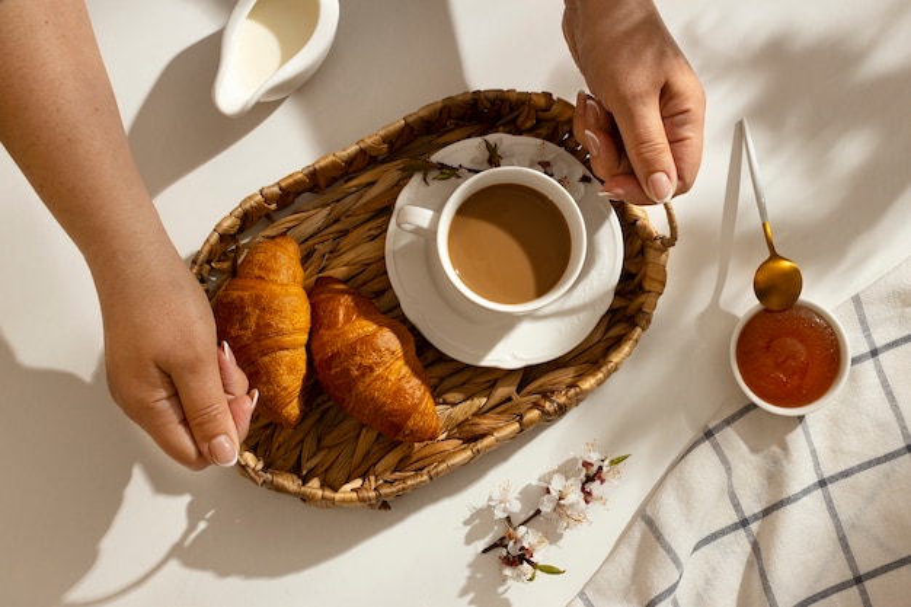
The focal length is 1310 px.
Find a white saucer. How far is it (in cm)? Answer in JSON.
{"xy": [508, 329], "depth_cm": 84.9}
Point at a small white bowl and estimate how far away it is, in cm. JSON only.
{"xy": [831, 387], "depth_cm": 85.8}
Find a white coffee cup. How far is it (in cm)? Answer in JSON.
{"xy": [502, 240], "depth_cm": 84.4}
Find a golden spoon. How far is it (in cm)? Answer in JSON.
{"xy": [774, 268], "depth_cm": 87.0}
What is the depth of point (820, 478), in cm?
88.5
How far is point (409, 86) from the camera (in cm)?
90.6
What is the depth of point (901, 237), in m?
0.906
